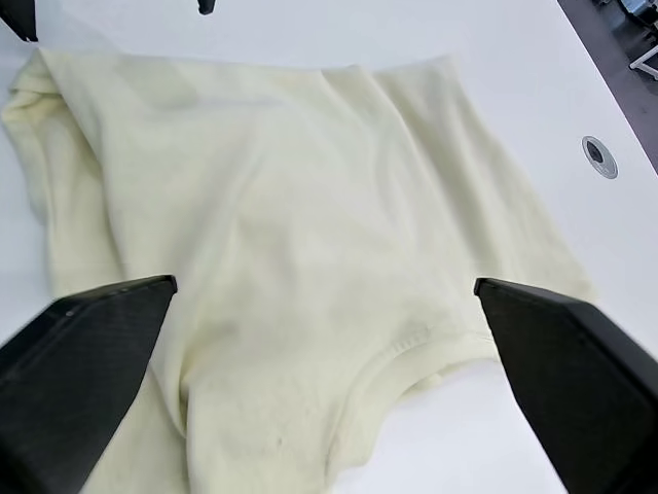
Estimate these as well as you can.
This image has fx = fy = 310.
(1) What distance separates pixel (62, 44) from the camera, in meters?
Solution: around 0.164 meters
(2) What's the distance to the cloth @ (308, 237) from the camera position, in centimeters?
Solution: around 17.0 centimeters
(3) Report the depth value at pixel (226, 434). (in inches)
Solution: around 4.6 inches
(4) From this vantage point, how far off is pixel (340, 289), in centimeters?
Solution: around 17.0 centimeters
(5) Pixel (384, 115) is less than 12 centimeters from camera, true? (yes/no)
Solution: no
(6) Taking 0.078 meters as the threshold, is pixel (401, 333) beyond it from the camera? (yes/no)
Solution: yes
